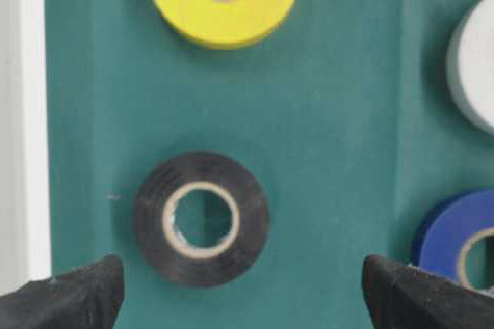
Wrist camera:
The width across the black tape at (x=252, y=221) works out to 6.6 centimetres.
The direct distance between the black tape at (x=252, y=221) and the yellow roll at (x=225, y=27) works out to 9.3 centimetres.
